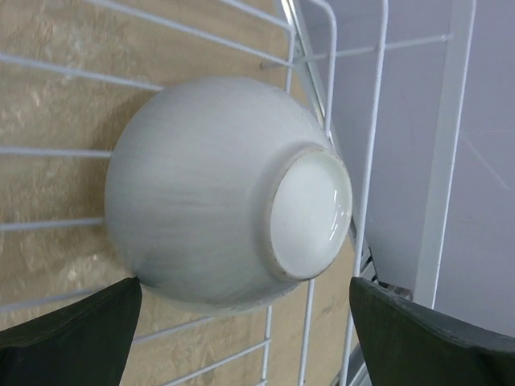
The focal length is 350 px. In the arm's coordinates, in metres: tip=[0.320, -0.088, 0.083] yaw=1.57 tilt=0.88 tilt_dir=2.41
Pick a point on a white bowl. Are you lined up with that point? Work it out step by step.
White bowl: at (228, 186)
Where the gripper would land, going straight down: (245, 283)
Error right in the picture ~ -0.018 m
Error up in the picture ~ 0.043 m
Picture right, in the arm's axes = (cos(yaw), sin(yaw)) = (cos(1.57), sin(1.57)) = (0.001, 1.000)
Picture up, in the arm's axes = (-sin(yaw), cos(yaw)) = (-1.000, 0.001)
Move = error right * picture right + error up * picture up = -0.018 * (0.001, 1.000) + 0.043 * (-1.000, 0.001) = (-0.043, -0.018) m
Goal = tip + move = (0.320, -0.088) + (-0.043, -0.018) = (0.277, -0.106) m
Length of the move = sqrt((-0.043)**2 + (-0.018)**2) = 0.047 m
Lined up (within 0.02 m)? 0.047 >= 0.02, so no
